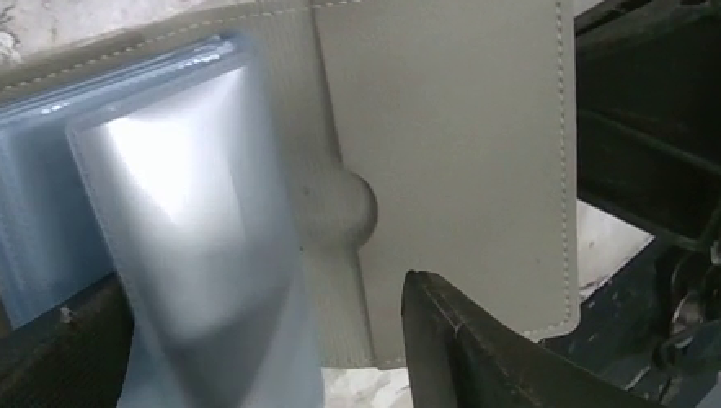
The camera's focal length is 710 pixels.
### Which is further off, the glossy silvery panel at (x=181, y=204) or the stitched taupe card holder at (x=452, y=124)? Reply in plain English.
From the camera's viewpoint, the farther of the glossy silvery panel at (x=181, y=204) and the stitched taupe card holder at (x=452, y=124) is the stitched taupe card holder.

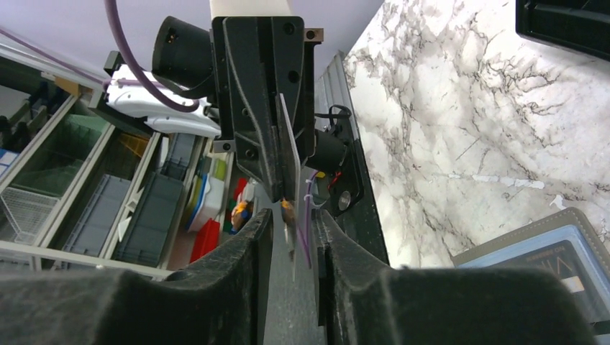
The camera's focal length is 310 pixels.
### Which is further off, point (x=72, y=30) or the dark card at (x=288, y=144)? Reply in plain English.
From the camera's viewpoint, the farther of point (x=72, y=30) and the dark card at (x=288, y=144) is point (x=72, y=30).

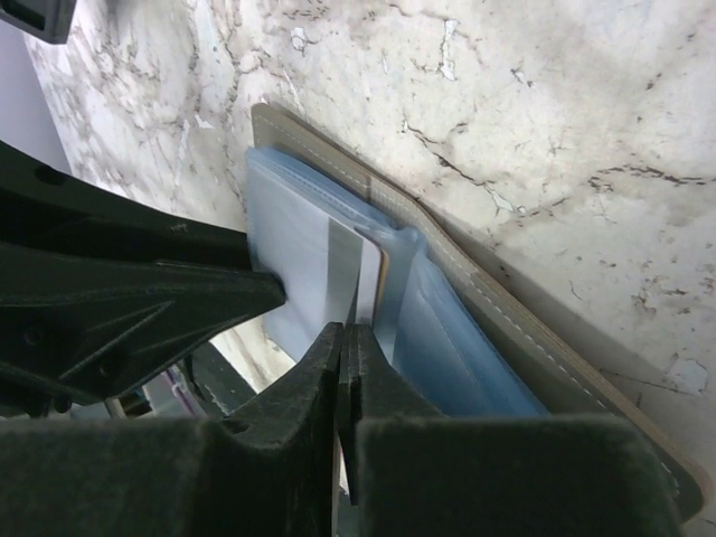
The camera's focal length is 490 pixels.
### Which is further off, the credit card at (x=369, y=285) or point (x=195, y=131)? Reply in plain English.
From the camera's viewpoint, the farther of the credit card at (x=369, y=285) and point (x=195, y=131) is point (x=195, y=131).

